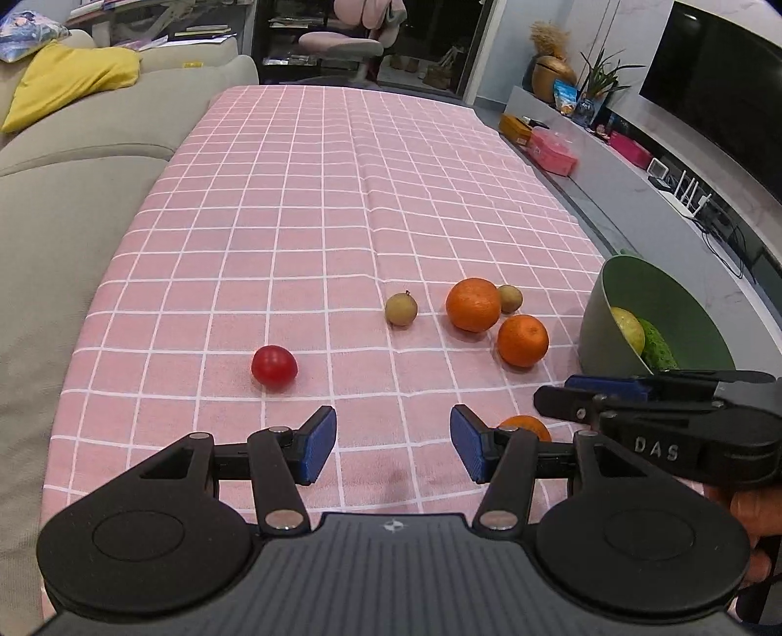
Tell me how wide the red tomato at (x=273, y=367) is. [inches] It's about 1.3 inches across.
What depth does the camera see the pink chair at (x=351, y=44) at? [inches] It's 59.4 inches away.
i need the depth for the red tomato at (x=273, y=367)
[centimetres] The camera is 22.7 centimetres from the red tomato at (x=273, y=367).
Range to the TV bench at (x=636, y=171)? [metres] Roughly 1.397 metres.
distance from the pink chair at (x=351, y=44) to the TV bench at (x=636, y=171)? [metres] Roughly 1.612 metres in a straight line.
